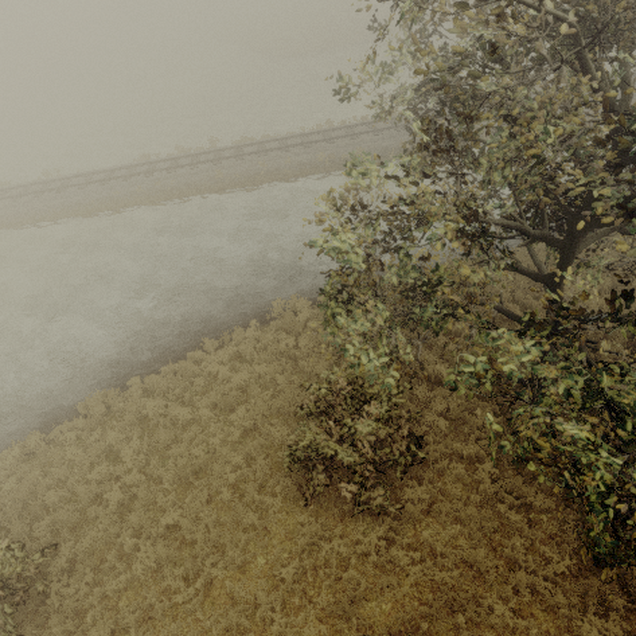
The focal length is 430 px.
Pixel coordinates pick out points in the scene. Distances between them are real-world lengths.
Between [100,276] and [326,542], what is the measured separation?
51.5ft

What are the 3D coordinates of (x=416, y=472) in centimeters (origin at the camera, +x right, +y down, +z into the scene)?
(230, 369, 1075)

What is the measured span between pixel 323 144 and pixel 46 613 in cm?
2467

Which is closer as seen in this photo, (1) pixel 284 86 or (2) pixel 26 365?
(2) pixel 26 365

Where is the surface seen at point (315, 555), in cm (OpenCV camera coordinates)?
(-11, 520, 968)

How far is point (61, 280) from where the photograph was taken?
1931 centimetres

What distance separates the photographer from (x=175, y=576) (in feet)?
31.3

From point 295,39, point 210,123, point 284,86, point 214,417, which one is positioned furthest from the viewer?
point 295,39

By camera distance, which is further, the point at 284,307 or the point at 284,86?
the point at 284,86

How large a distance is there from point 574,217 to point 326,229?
17.0 feet

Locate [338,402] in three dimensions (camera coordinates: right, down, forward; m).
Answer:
(0.38, 1.75, 9.17)

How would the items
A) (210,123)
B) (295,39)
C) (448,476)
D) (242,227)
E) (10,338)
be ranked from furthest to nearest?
1. (295,39)
2. (210,123)
3. (242,227)
4. (10,338)
5. (448,476)

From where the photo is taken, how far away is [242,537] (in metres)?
9.76

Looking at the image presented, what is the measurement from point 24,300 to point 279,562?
16.7 m

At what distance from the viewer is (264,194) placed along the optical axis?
23630mm

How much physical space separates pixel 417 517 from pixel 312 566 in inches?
100

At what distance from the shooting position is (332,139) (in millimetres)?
26098

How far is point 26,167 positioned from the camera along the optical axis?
3214 centimetres

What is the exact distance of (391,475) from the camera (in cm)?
1057

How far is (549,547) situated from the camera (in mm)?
9378

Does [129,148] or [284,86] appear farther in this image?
[284,86]

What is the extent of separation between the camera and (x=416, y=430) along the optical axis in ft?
38.7
